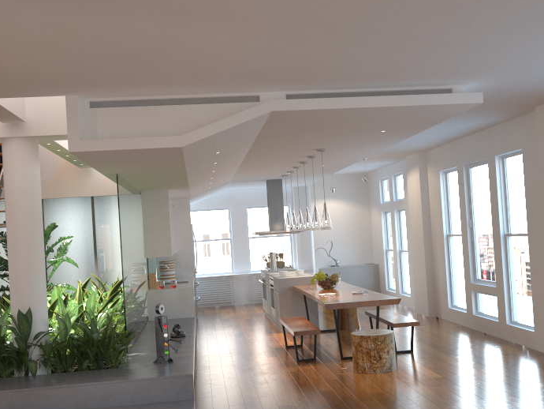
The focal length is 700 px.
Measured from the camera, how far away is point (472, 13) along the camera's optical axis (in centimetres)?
395

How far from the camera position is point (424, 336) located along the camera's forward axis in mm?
9428

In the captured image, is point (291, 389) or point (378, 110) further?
point (291, 389)

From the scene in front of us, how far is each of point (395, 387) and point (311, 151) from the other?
11.0 ft

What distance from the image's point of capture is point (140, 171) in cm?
740

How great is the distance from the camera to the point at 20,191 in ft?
21.5

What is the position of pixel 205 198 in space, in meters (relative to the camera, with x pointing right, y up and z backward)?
(-1.44, 0.13, -15.20)

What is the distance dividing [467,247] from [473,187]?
0.86m

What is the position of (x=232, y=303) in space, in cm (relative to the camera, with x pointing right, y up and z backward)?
(-86, -219, -1546)

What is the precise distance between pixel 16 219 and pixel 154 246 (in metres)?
3.85

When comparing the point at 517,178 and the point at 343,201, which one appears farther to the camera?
the point at 343,201

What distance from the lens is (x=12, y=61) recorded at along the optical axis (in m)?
4.44

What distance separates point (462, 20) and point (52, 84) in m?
2.90

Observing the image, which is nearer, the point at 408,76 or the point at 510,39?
the point at 510,39

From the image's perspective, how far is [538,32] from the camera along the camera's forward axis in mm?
4433

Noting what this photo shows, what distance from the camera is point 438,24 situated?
4136mm

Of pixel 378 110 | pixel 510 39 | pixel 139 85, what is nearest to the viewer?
pixel 510 39

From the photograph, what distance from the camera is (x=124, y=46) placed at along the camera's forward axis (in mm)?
4238

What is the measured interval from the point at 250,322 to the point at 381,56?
807 centimetres

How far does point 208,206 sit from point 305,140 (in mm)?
8026

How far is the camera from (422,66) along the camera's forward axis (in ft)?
17.1

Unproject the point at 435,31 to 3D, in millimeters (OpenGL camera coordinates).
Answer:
(1004, 1056, -4282)

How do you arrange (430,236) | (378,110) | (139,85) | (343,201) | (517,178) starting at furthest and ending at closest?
(343,201)
(430,236)
(517,178)
(378,110)
(139,85)
